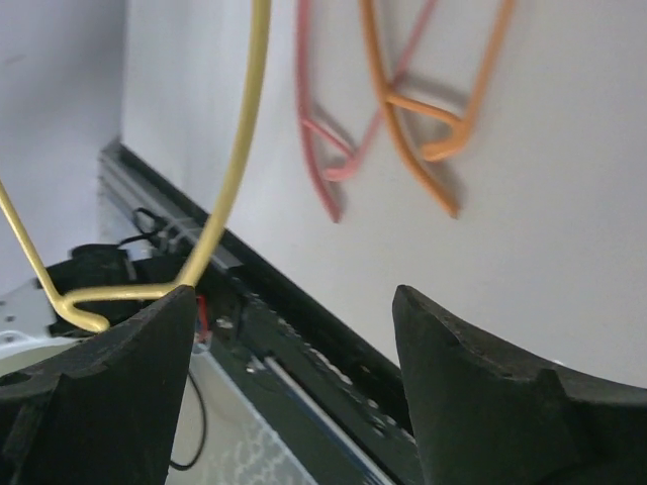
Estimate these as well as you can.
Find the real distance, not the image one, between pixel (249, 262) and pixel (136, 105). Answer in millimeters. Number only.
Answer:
288
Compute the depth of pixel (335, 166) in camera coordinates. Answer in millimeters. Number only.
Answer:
327
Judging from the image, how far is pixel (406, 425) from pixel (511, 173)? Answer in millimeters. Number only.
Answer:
192
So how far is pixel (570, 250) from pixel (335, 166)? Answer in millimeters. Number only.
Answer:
166
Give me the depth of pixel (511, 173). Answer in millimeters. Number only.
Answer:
239
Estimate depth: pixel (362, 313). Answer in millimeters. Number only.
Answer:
331
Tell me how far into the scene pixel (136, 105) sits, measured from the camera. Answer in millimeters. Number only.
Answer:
556
